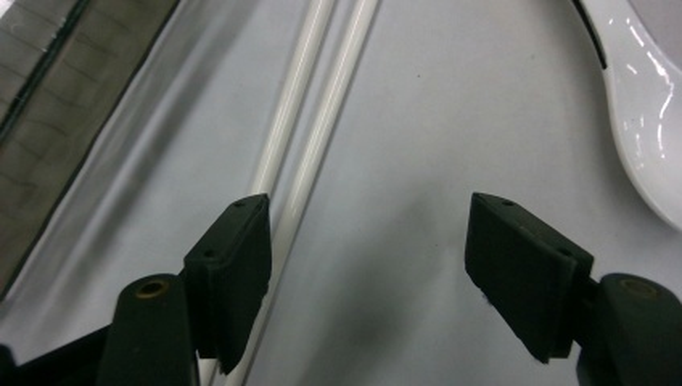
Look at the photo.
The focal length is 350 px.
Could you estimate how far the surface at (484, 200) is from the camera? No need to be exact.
9 centimetres
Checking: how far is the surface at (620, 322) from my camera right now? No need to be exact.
5 centimetres
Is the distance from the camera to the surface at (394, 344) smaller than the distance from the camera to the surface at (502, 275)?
No
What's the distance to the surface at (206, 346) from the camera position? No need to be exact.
7 centimetres
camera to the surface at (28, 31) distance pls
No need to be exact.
12 centimetres
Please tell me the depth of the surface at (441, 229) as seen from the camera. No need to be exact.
12 centimetres
